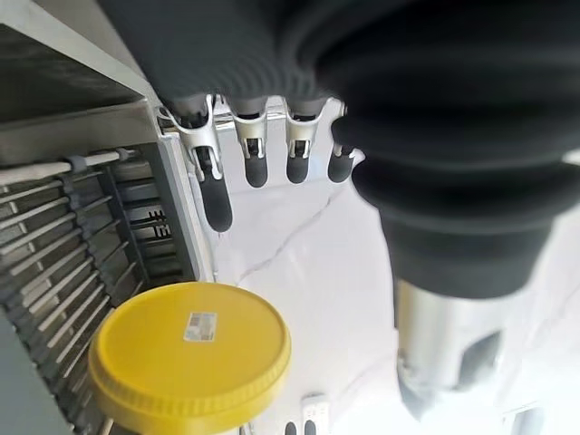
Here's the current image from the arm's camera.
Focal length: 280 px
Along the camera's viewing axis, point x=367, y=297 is 72.6 centimetres out.
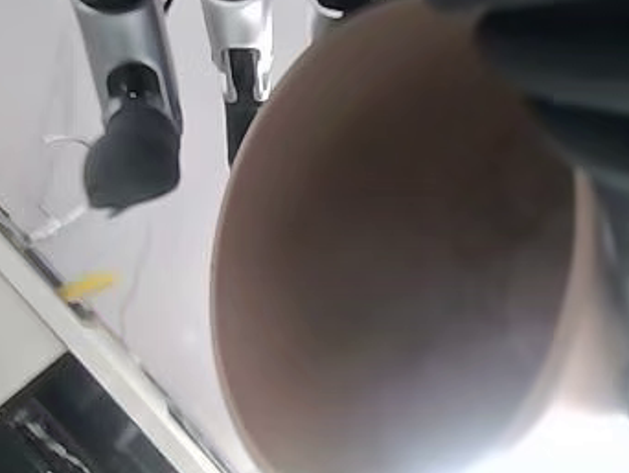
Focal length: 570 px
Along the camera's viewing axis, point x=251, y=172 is 12.8 centimetres out.
